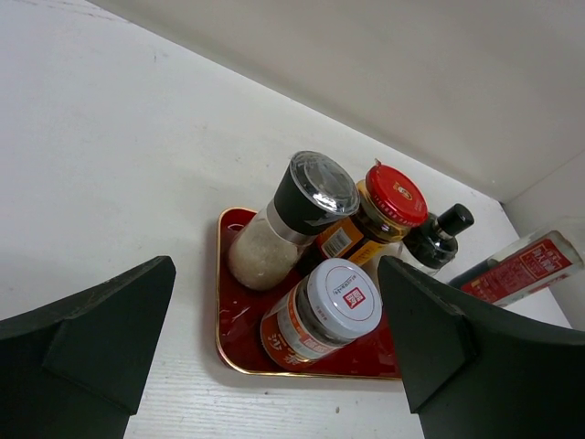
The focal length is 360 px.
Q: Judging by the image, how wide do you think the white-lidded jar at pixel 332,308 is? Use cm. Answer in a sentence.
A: It's about 5.8 cm across.
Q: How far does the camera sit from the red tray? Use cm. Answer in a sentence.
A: I'd estimate 36.2 cm.
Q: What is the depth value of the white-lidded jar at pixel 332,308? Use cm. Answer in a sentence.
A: Its depth is about 25.0 cm.
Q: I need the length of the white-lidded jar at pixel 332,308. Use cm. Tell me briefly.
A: Approximately 10.6 cm.
